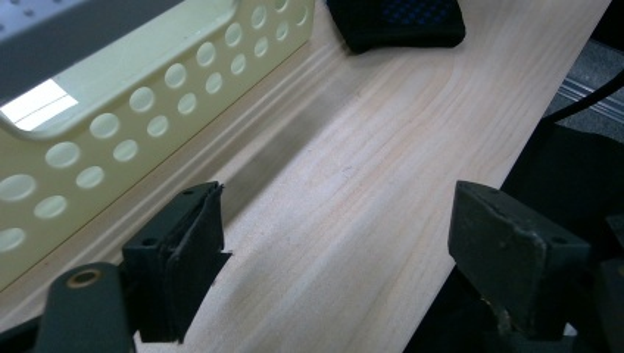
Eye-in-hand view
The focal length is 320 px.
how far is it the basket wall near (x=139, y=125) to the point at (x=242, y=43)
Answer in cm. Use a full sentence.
A straight line from the basket wall near (x=139, y=125) to the point at (x=242, y=43) would be 5.5 centimetres long.
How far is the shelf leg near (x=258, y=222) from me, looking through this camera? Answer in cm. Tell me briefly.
This photo doesn't show any shelf leg.
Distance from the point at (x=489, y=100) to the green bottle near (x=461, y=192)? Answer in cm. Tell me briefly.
The camera can't see the green bottle from here.
